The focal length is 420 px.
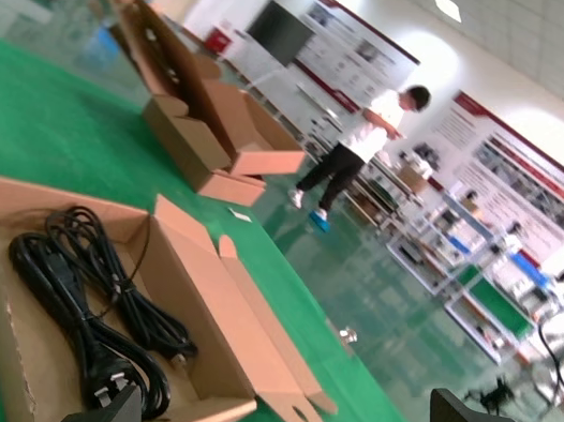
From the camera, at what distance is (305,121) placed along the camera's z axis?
5545 mm

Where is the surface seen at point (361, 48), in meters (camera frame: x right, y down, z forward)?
(1.011, -2.058, 5.417)

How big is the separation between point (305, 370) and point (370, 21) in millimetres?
5736

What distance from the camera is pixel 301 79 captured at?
5637 mm

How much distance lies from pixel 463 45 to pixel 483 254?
99.78 inches

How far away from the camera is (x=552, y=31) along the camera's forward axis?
4.13 meters

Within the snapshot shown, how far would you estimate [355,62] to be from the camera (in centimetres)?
542.5

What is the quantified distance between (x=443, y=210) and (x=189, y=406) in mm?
4668

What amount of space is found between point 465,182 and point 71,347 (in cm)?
508.3

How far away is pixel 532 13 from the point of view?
13.583ft

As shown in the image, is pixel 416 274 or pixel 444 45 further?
pixel 444 45

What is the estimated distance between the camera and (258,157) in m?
0.80

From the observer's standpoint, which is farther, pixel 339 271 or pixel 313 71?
pixel 313 71

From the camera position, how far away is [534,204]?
4560 millimetres

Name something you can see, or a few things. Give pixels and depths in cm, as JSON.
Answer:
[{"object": "squarish box", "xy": [2, 323], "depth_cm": 27.5}]

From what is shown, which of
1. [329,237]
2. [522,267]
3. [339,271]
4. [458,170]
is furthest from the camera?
[458,170]

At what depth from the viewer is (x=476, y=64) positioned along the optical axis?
502.7 centimetres

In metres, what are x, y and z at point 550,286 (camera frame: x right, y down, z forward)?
(2.591, 0.730, 4.050)
